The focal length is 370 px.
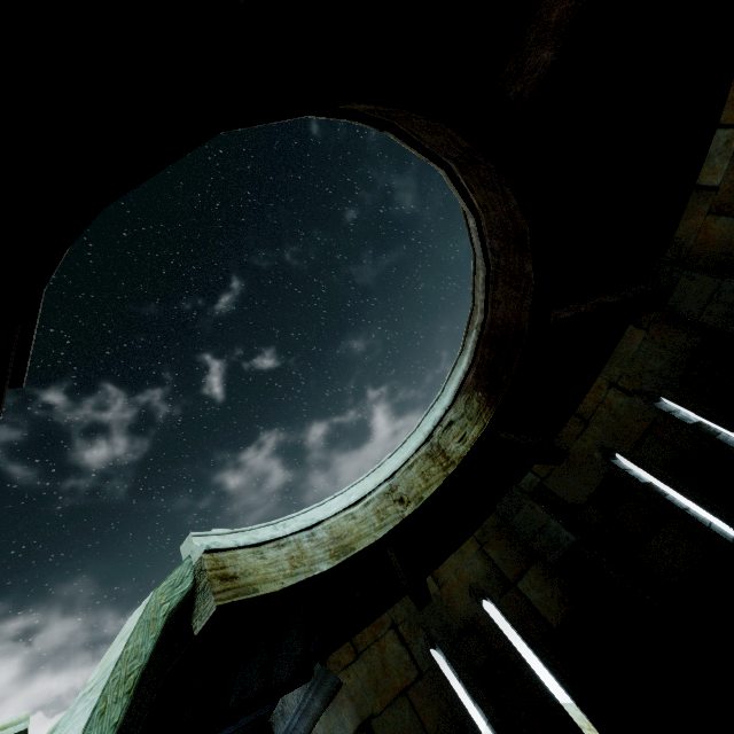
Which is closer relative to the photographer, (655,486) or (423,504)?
(423,504)

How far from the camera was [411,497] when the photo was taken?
3465 millimetres

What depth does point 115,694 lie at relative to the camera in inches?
70.9

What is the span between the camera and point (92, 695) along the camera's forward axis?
1.80 meters

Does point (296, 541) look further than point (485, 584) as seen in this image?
No

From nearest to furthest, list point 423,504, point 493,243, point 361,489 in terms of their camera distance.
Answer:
point 493,243
point 423,504
point 361,489

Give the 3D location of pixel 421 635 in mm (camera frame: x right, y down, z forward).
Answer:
(732, 3613, 4930)

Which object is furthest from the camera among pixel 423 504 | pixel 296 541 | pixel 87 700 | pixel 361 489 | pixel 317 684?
pixel 317 684

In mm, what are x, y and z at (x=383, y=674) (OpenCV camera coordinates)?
(212, 3930, 4684)

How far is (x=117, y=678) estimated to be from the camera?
1.87 m

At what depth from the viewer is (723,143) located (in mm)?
3514

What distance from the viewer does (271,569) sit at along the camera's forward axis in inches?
114

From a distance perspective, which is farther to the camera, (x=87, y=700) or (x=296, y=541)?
(x=296, y=541)

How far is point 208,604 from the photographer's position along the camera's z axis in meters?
2.48

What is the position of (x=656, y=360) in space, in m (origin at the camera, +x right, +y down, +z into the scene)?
(3.63, -0.08, 4.61)

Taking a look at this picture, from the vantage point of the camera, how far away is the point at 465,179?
2.23 m

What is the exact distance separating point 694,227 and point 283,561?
5.35 metres

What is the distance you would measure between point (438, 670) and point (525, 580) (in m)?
1.61

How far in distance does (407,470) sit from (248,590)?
5.56 ft

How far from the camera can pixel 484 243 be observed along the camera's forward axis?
271 cm

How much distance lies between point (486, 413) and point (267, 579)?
7.42 feet

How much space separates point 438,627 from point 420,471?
295cm

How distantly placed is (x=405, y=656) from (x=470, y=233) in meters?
5.23
